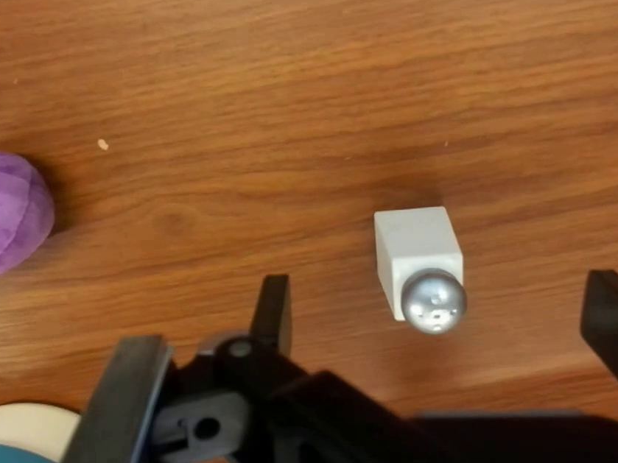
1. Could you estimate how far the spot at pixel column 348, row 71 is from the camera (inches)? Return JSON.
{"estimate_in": 10.3}
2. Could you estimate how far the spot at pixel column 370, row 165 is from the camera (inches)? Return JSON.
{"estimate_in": 10.8}
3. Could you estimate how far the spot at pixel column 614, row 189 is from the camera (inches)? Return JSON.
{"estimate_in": 10.5}
